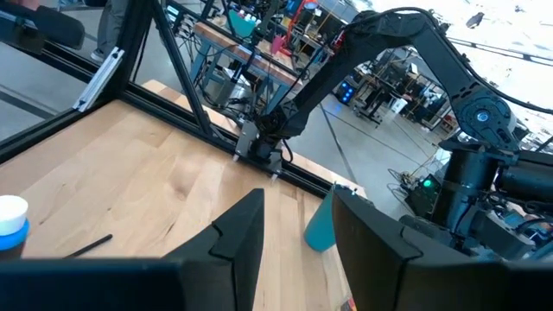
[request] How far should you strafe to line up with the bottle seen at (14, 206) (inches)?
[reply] 9.2 inches to the left.
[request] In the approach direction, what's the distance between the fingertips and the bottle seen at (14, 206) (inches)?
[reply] 4.3 inches.
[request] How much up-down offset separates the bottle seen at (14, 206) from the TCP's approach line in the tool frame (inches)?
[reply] 2.7 inches down.
